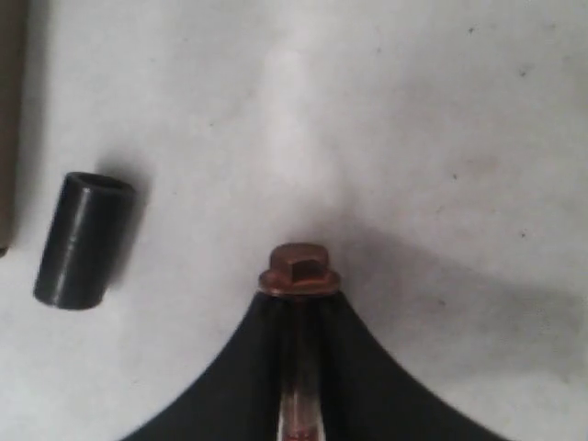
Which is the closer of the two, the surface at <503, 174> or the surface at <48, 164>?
The surface at <503, 174>
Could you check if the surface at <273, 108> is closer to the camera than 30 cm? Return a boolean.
True
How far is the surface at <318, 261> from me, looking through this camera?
Approx. 10.9 cm
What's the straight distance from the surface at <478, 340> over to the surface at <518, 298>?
Approx. 1.5 cm
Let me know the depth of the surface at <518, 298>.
Approx. 11.6 cm
